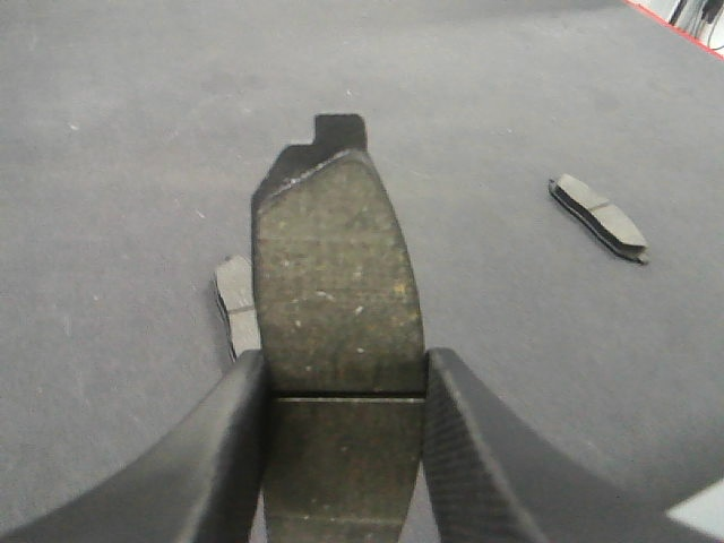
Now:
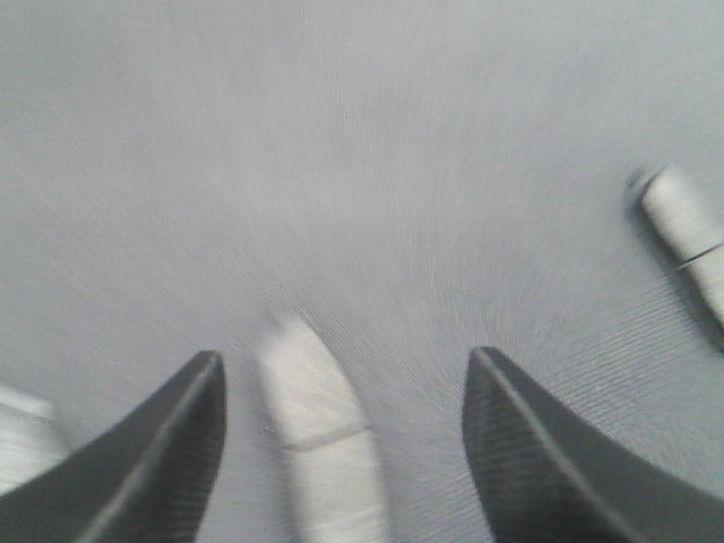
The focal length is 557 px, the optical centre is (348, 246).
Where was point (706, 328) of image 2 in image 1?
[607, 241]
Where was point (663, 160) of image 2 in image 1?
[570, 170]
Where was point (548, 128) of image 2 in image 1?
[497, 156]
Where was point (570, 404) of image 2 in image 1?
[530, 276]
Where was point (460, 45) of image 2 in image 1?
[439, 120]
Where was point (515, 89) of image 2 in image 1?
[475, 139]
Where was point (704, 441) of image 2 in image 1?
[616, 296]
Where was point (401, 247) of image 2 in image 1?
[418, 206]
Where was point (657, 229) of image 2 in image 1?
[570, 198]
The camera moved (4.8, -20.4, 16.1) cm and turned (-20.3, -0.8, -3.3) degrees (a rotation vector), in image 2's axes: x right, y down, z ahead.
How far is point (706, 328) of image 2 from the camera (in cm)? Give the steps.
Same point in image 1: (607, 241)
Lens distortion: small
Without the rotation = (607, 241) rotated by (20.3, 0.8, 3.3) degrees = (640, 51)
Parallax in y = 51 − 328 = -277 px
Pixels from centre = 51 − 246 = -195 px
Depth = (focal length × move down − pixels from centre × move ahead) / parallax = (557 × (-20.4) − (-195) × 16.1) / (-277) = (-11362.8 − (-3139.5)) / (-277) = -8223.3 / (-277) = 29.7 cm
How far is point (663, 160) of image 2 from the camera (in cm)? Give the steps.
Same point in image 1: (570, 170)
Lens distortion: small
Without the rotation = (570, 170) rotated by (20.3, 0.8, 3.3) degrees = (617, -36)
Parallax in y = -36 − 160 = -196 px
Pixels from centre = -36 − 246 = -282 px
Depth = (focal length × move down − pixels from centre × move ahead) / parallax = (557 × (-20.4) − (-282) × 16.1) / (-196) = (-11362.8 − (-4540.2)) / (-196) = -6822.6 / (-196) = 34.8 cm
